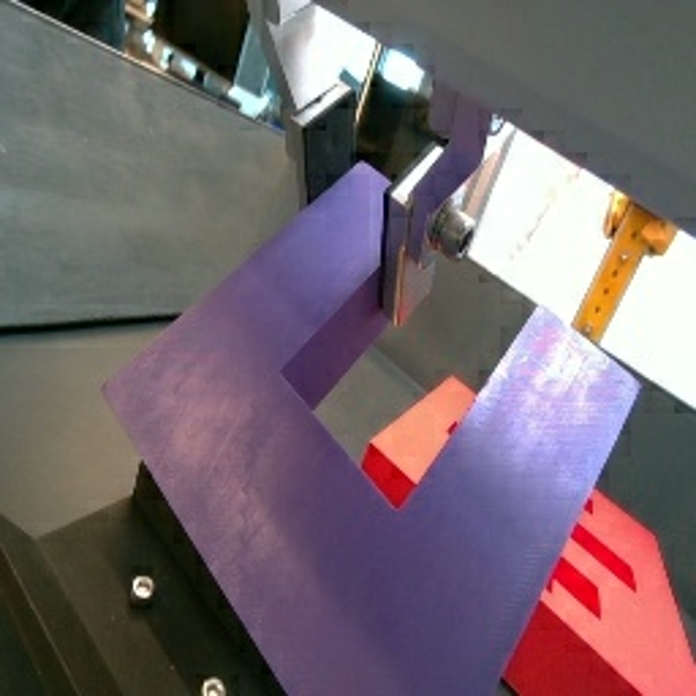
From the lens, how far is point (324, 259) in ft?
0.619

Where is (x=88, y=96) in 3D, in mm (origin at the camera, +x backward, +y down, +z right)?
(-381, -171, -229)

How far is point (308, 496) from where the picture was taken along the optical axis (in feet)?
0.462

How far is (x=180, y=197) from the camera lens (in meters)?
0.449

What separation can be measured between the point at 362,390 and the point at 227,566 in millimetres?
372

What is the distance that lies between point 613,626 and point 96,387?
0.367 m

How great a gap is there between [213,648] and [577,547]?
0.906 ft

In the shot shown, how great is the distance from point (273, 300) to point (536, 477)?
0.366ft

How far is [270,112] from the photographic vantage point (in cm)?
283.2

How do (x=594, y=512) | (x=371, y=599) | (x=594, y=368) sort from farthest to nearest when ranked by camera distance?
(x=594, y=512) > (x=594, y=368) > (x=371, y=599)

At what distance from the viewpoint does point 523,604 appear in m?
0.125

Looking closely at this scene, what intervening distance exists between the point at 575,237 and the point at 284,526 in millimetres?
587

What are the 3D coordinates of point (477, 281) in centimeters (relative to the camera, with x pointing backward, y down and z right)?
(-56.3, -6.6, 18.2)

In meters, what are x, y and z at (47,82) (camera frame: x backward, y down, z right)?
(-0.352, -0.166, -0.245)

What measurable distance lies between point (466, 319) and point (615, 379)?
41.1 centimetres

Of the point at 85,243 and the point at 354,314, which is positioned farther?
the point at 85,243

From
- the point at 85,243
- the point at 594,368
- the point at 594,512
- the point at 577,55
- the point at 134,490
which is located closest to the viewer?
the point at 577,55

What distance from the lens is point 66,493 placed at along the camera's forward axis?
0.230 meters

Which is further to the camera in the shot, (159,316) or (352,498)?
(159,316)

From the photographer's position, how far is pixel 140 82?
0.434m

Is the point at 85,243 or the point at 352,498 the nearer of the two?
the point at 352,498

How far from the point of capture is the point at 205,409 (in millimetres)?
155

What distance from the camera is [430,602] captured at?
126mm
